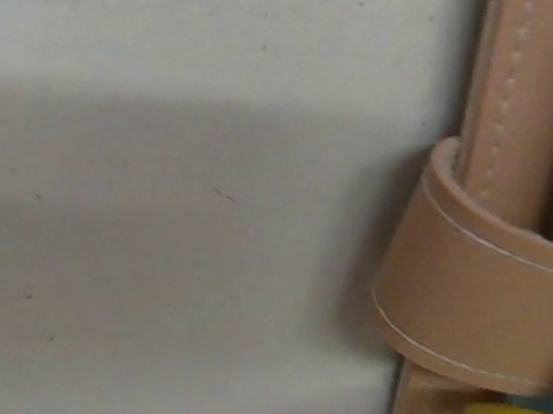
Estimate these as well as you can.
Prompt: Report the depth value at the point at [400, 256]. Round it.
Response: 3 inches

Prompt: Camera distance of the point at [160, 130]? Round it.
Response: 3 inches

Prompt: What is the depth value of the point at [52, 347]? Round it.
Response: 4 inches

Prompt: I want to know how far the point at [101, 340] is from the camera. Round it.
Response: 4 inches

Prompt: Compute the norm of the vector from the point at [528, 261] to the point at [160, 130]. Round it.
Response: 2 inches

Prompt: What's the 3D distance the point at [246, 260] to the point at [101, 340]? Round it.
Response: 1 inch

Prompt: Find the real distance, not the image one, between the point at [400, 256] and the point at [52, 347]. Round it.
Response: 2 inches

